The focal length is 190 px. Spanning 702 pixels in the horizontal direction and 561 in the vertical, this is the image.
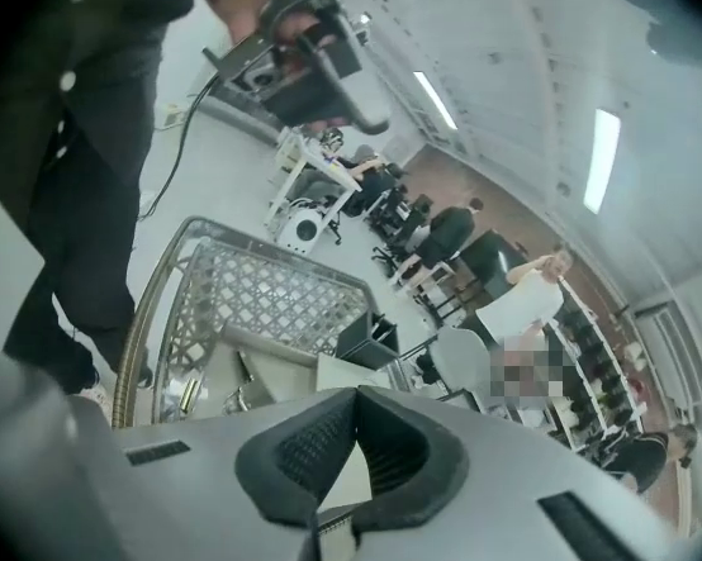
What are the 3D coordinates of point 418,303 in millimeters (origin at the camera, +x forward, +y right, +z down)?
(3046, 1120, 372)

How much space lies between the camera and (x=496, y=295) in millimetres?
2372

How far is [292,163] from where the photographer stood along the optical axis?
293.5 cm

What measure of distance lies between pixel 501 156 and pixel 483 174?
1.799 feet

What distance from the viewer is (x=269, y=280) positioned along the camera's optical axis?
0.449 metres

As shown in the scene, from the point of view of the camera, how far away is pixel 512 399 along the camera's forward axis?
1637 mm

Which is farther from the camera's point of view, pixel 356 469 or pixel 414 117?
pixel 414 117

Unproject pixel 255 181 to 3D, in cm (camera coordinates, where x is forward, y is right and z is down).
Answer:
(220.1, -122.2, -127.2)

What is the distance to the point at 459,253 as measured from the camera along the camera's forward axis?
299.1cm

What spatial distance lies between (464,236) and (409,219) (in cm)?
82.4

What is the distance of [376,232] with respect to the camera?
13.923 ft

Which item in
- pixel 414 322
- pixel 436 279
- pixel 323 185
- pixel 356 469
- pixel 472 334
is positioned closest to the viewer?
pixel 356 469

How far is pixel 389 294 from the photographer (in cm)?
263.1

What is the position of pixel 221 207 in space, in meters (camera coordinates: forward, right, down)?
(1.560, -1.205, -0.694)

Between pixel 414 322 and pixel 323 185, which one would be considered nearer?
pixel 323 185

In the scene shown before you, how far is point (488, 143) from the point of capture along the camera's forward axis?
107.58 inches

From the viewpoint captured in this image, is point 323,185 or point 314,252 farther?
point 314,252

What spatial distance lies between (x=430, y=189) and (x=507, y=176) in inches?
69.29

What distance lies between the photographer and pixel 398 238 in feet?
9.060

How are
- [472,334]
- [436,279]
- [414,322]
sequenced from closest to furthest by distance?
[472,334], [414,322], [436,279]

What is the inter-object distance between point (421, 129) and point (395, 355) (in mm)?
6070

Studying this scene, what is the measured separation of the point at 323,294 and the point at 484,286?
9.463 ft

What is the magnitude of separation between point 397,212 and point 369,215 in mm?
784
